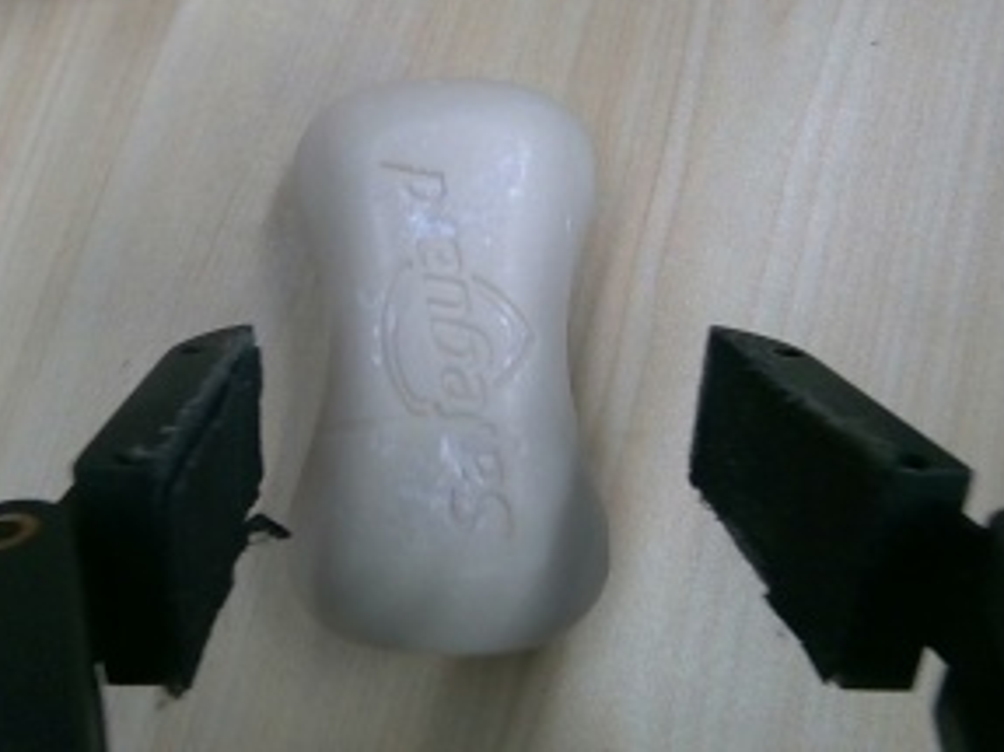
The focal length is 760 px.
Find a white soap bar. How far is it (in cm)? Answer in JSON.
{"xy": [453, 529], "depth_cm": 10.9}
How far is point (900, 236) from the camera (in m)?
0.14
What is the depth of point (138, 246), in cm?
14.9
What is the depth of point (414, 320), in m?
0.12
